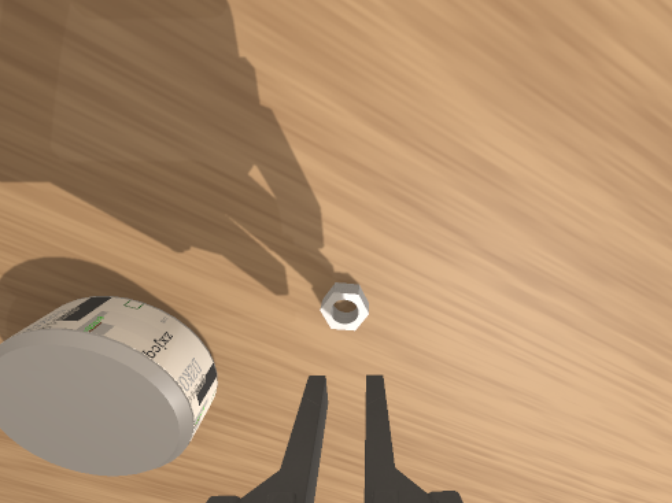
> How far is the can @ (102,387) from where the picture was taken (inches)? Reply in plain English.
The depth is 5.7 inches.
> How far is the nut @ (340,317) from where the picture was taken (inches)? Reply in plain English.
The depth is 6.2 inches.
> How far is the surface at (88,395) from where the picture was taken (inches)? Reply in plain English.
The depth is 5.8 inches.
> How far is the surface at (81,418) from where the picture was taken (inches)? Reply in plain English.
The depth is 6.0 inches.
> How far is the surface at (91,104) from where the picture was taken (inches)? Reply in plain English.
The depth is 5.5 inches.
> How far is the surface at (78,43) from where the picture was taken (inches)? Reply in plain English.
The depth is 5.3 inches.
> What's the distance from my viewpoint to the surface at (390,270) (inches)? Reply in plain English.
Roughly 5.9 inches from the viewpoint.
